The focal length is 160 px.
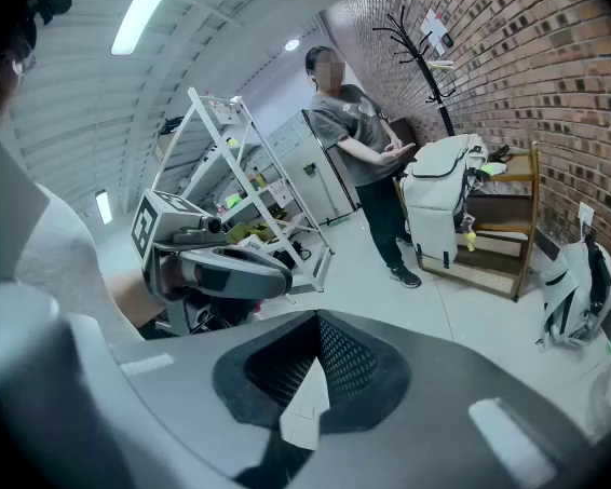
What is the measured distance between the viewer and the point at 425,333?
697 mm

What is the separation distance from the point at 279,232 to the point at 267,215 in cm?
15.8

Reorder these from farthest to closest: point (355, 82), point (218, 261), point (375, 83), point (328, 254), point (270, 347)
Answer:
point (355, 82) > point (375, 83) > point (328, 254) > point (218, 261) > point (270, 347)

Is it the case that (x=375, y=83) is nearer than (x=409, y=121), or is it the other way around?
(x=409, y=121)

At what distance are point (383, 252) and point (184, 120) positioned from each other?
1823mm

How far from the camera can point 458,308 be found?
2.164ft

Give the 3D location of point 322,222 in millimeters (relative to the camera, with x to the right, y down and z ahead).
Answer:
(293, -380, 2829)

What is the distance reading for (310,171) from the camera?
2.370m

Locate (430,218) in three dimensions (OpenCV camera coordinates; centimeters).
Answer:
(55.1, -10.8, 59.7)

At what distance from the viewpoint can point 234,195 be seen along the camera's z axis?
4.139 feet

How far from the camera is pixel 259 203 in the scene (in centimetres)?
114.0

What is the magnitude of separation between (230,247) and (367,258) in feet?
4.839

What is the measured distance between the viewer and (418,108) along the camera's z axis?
1491 mm

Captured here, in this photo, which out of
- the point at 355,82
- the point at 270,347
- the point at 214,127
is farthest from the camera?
the point at 355,82

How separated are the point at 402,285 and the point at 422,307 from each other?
23.2 cm

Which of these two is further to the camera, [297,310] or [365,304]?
[297,310]

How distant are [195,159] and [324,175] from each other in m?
1.790

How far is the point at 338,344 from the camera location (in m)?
0.082

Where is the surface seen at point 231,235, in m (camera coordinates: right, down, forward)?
(-1.103, -0.118, 2.340)

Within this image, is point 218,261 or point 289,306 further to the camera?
point 289,306

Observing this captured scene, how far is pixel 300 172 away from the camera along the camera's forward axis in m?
2.443

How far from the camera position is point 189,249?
0.143 metres

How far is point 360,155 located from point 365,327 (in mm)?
830
